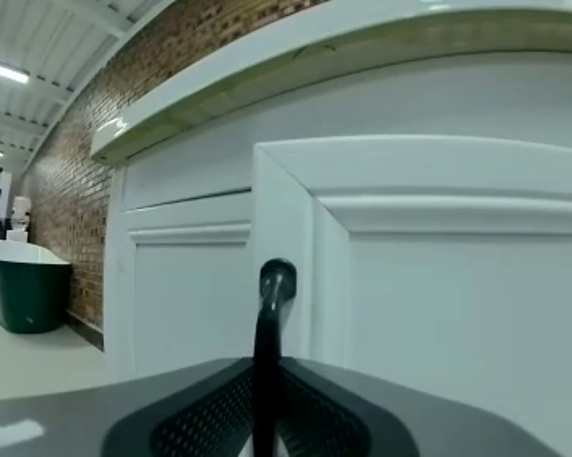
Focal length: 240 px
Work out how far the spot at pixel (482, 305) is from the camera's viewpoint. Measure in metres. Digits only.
0.134
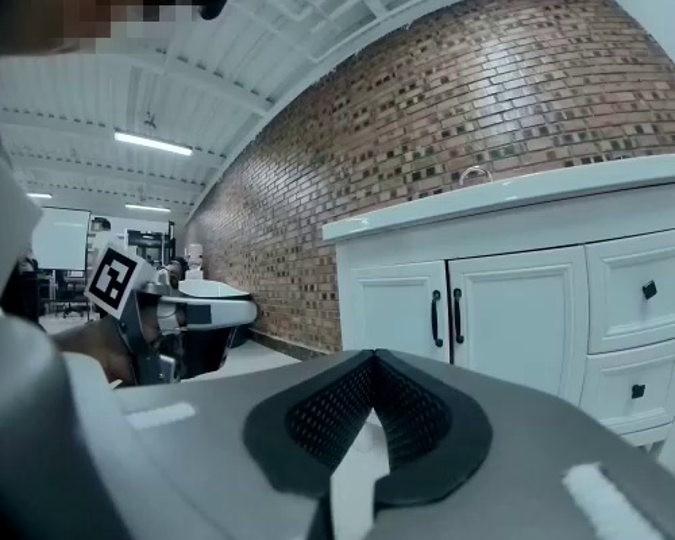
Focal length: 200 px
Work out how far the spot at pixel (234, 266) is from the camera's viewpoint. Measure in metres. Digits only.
2.724
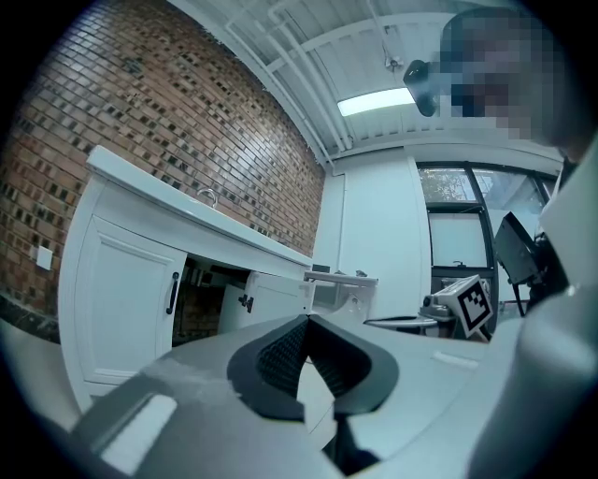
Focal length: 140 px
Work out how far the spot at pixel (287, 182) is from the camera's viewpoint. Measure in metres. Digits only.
1.437
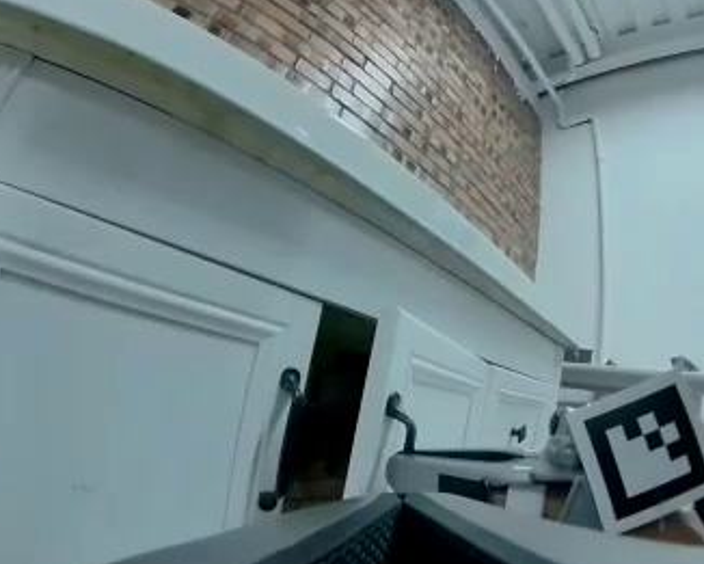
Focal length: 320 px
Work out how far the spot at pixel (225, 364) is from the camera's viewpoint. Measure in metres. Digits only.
0.242
